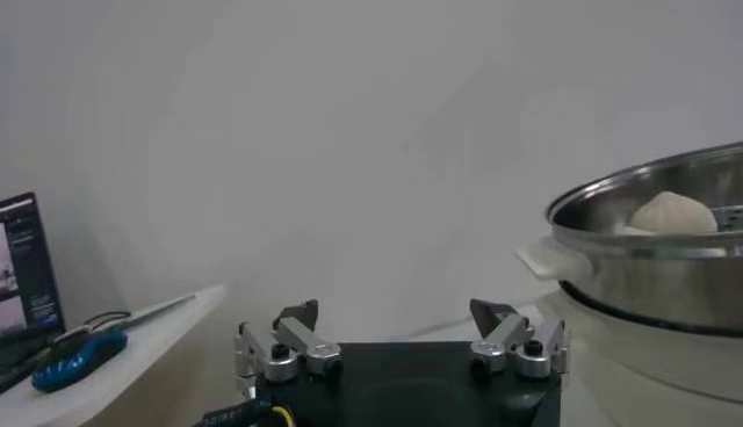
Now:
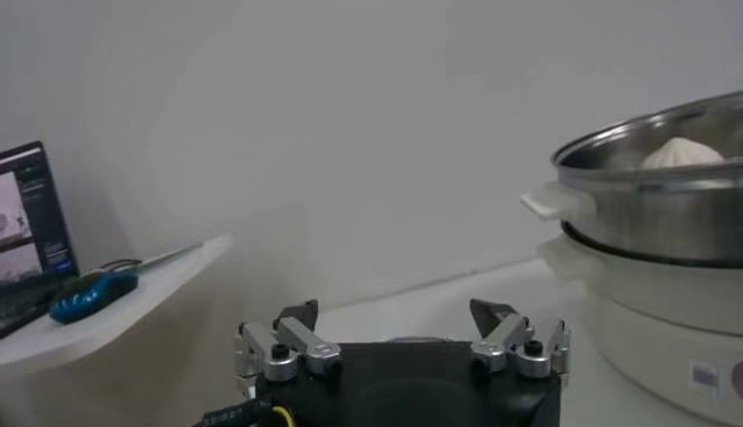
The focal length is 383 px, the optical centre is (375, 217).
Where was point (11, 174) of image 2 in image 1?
[1, 226]
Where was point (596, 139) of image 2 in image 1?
[587, 191]
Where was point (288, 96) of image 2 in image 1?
[283, 147]
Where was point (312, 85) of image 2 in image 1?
[308, 135]
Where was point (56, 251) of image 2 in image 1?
[42, 304]
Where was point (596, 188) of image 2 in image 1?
[590, 249]
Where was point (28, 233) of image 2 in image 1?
[14, 286]
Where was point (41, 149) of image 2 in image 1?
[33, 200]
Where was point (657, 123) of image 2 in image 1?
[644, 175]
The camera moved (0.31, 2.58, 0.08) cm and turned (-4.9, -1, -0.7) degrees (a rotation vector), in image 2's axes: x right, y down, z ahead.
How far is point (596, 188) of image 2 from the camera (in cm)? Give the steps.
Same point in image 1: (590, 249)
Lens distortion: small
Without the rotation = (590, 249) rotated by (4.9, 1, 0.7) degrees = (598, 219)
Shift in y = 219 − 188 = 31 px
Pixels from centre = 219 − 217 = 2 px
Depth = (focal length × move down − pixels from centre × move ahead) / shift = (383 × 2.58 − 2 × 0.08) / 31 = (988.14 − 0.16) / 31 = 987.98 / 31 = 31.9 cm
